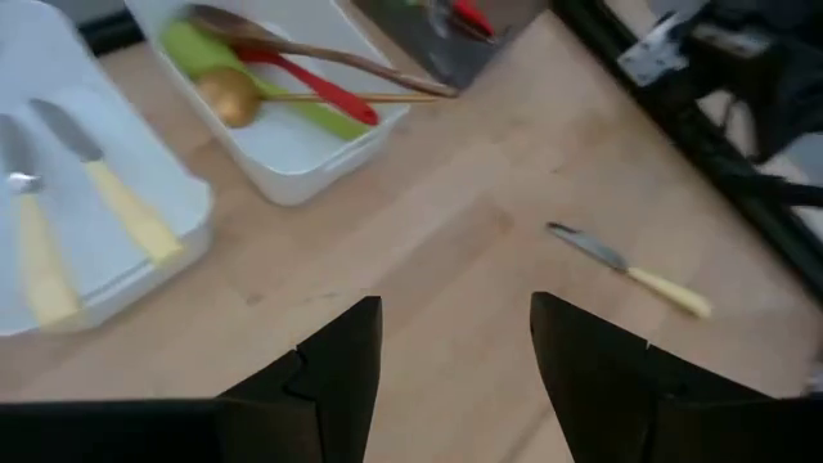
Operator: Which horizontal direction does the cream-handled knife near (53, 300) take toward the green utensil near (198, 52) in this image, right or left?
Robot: Right
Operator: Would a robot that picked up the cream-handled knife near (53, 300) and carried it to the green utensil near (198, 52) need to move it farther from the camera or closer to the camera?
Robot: Farther
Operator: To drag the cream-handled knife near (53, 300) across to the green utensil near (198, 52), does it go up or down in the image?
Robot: Up
